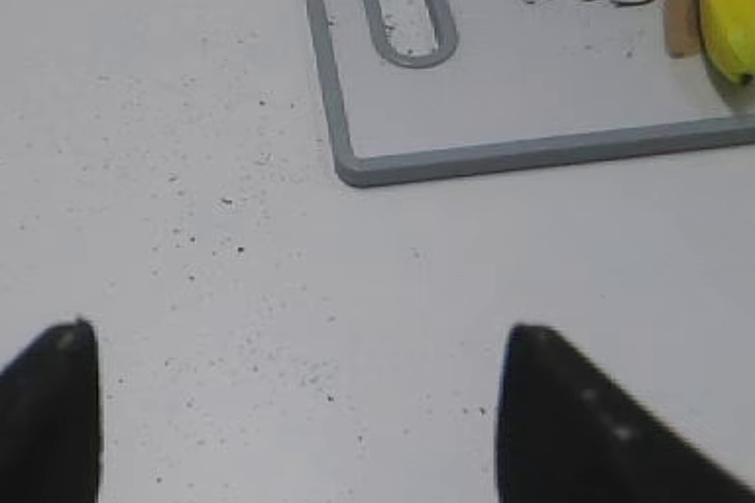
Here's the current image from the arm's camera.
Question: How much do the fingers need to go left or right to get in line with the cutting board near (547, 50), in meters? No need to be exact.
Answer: Right by 0.12 meters.

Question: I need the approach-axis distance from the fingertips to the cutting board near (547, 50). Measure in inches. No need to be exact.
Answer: ~13 inches.

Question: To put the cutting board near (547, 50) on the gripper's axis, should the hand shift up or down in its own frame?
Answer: Down.

